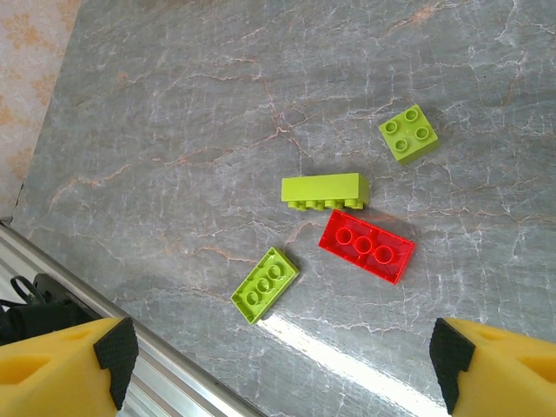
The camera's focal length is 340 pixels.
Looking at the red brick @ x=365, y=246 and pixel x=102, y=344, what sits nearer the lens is pixel x=102, y=344.
